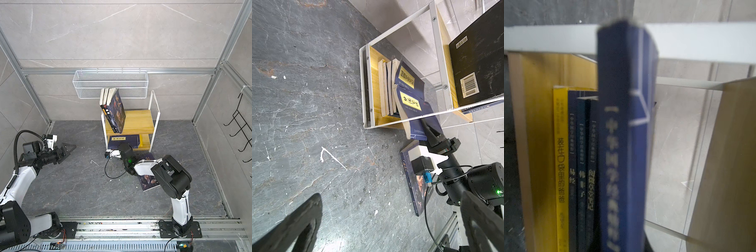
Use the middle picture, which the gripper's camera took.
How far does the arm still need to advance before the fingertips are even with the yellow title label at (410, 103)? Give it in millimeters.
279 mm ahead.
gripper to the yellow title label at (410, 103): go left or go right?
Right.
